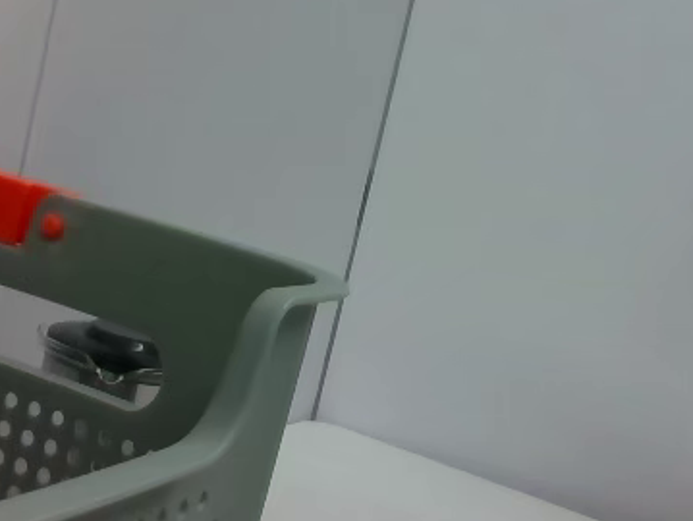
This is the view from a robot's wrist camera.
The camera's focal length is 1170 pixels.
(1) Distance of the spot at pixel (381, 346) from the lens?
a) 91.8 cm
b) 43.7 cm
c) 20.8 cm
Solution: a) 91.8 cm
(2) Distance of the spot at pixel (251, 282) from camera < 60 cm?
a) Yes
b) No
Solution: a) Yes
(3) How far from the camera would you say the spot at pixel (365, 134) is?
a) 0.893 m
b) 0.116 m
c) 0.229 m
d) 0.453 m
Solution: a) 0.893 m
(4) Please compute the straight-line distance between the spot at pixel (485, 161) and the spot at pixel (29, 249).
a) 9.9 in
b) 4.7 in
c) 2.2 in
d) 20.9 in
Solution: d) 20.9 in
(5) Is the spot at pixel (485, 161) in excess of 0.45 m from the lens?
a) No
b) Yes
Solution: b) Yes
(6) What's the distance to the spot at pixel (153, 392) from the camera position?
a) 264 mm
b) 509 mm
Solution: b) 509 mm
